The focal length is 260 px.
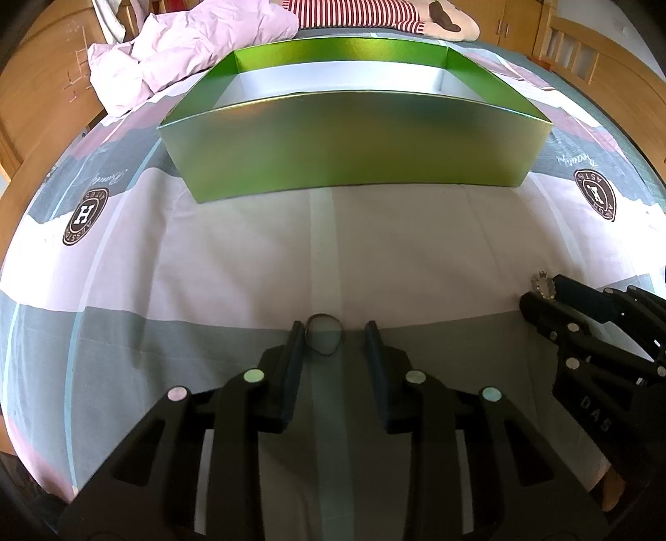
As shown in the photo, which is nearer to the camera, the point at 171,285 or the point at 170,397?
the point at 170,397

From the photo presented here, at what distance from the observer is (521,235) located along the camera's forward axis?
0.493 feet

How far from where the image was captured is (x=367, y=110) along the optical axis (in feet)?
0.401

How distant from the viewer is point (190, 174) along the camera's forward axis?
147mm

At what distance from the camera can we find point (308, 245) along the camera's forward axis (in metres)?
0.150

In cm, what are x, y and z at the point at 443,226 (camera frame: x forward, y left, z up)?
(15.5, -7.3, 2.5)

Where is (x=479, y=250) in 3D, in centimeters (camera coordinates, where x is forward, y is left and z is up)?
(14.5, -9.5, 0.9)

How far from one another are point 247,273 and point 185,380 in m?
0.071

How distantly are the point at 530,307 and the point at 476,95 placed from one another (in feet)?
0.756

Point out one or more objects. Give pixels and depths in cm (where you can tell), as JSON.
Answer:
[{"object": "crumpled pink blanket", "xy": [187, 45]}, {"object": "bedspread", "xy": [249, 258], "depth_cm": 14.7}, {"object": "thin dark ring", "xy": [324, 339]}]

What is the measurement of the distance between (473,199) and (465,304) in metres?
0.087

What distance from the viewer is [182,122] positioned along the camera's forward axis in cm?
11.2

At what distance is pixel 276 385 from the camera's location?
2.99 inches

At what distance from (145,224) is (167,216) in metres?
0.020

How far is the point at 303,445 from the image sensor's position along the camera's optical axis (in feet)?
0.313

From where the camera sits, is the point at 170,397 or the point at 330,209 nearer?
the point at 170,397

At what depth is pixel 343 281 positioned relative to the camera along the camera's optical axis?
0.138m

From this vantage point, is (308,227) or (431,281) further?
(308,227)
